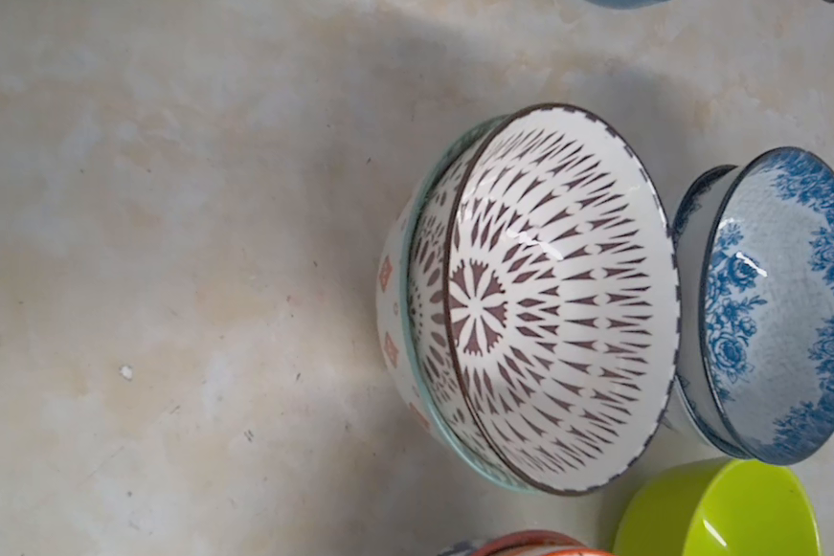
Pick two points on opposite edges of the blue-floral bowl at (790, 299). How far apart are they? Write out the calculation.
Physical size ≈ 11.7 cm
Opposite edges: (768, 151), (776, 465)
Apparent size = √((776 − 768)² + (465 − 151)²) = 314 px
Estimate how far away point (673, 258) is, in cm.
23.1
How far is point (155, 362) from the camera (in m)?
0.203
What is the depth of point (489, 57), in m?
0.285
